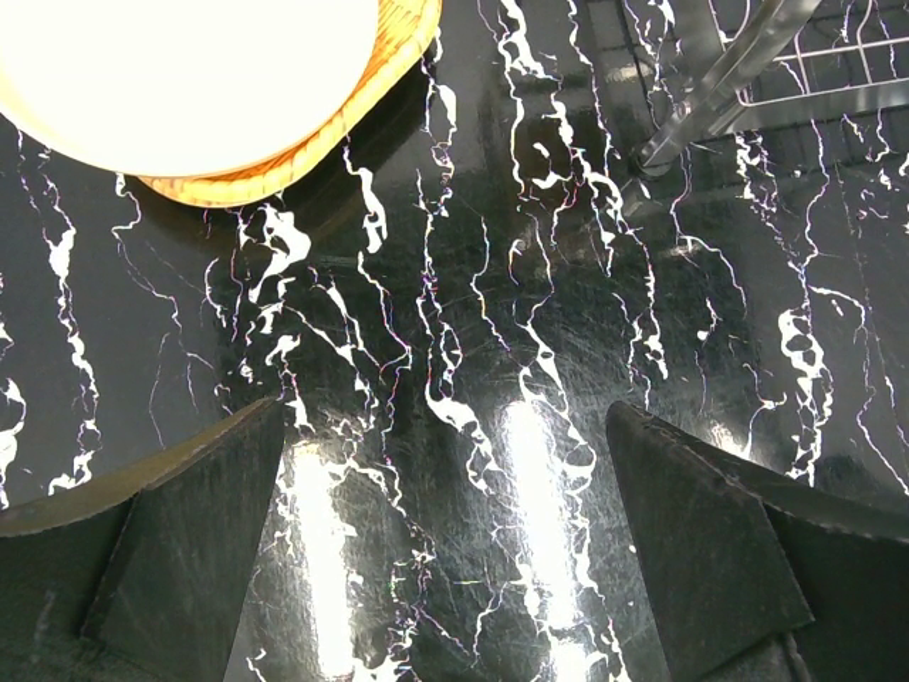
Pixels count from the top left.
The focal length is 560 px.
**Question:** To set a sponge in the same half of the image as the part of the cream plate seen at (x=159, y=88), should the robot put it in the right or left half?
**Answer:** Left

**Question:** If each half of the frame held a separate inventory, which half's inventory, right or left, would be missing the cream plate seen at (x=159, y=88)?
**Answer:** Right

